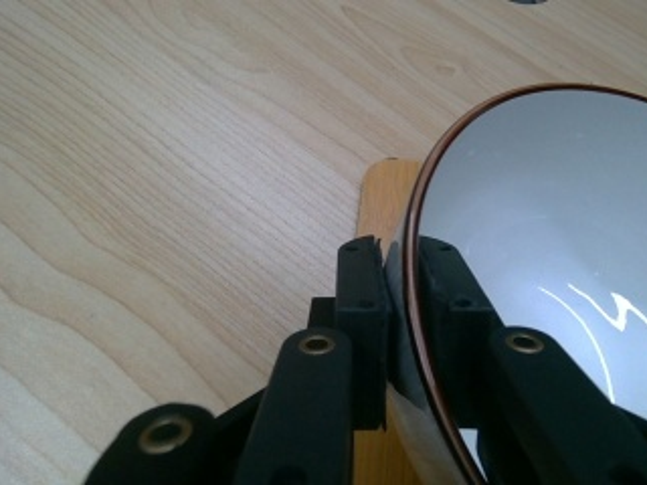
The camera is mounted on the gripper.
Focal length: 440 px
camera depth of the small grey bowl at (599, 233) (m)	0.14
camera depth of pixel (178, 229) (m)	0.16
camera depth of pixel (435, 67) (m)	0.20
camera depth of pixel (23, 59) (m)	0.19
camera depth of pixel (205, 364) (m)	0.14
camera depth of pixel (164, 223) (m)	0.16
